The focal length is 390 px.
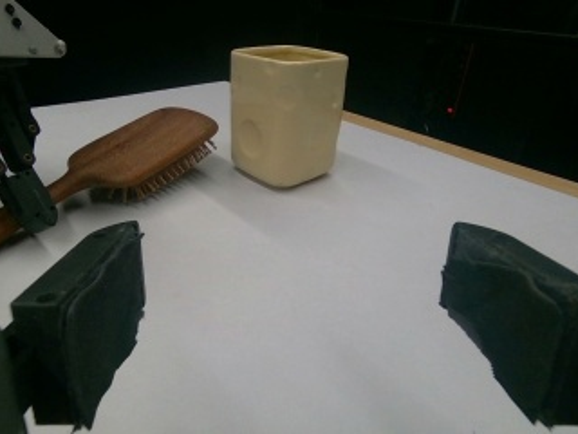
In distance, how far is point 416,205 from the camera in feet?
1.153

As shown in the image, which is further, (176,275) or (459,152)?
(459,152)

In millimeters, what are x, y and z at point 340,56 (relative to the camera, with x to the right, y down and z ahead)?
(42, -133, 331)

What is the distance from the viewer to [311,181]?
37.6 cm

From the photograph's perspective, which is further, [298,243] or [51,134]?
[51,134]

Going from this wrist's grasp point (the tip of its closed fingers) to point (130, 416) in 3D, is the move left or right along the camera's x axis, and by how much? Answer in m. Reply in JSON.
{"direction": "left", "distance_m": 0.069}

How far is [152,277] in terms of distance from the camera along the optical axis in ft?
0.794

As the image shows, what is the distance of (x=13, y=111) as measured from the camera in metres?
0.251

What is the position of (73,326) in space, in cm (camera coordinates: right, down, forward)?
(-3.5, 1.8, 6.2)

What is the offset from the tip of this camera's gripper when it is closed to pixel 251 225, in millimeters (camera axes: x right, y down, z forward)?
(-29, 0, 190)

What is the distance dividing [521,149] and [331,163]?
145.7 centimetres

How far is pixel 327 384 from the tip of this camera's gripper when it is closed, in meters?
0.106

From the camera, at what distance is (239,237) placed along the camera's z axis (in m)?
0.287

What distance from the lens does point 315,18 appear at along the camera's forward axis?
4.342 ft

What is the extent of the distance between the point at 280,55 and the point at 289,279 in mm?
228

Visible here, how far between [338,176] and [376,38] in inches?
53.96

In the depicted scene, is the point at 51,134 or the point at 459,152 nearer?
the point at 51,134

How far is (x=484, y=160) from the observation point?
0.508 meters

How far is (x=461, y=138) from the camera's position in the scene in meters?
1.996

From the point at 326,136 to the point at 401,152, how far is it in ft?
0.472

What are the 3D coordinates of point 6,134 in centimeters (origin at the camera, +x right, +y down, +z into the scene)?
(-18.6, -5.4, 24.4)

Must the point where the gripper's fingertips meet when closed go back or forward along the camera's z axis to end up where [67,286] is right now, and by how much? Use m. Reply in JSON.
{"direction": "back", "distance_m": 0.048}

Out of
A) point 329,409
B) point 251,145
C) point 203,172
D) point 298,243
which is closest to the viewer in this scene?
point 329,409

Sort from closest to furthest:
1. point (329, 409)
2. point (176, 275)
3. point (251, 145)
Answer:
point (329, 409)
point (176, 275)
point (251, 145)

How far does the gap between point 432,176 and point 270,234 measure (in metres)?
0.202

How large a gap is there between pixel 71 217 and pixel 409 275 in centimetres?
25.2

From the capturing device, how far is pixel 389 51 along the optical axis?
1.576 meters
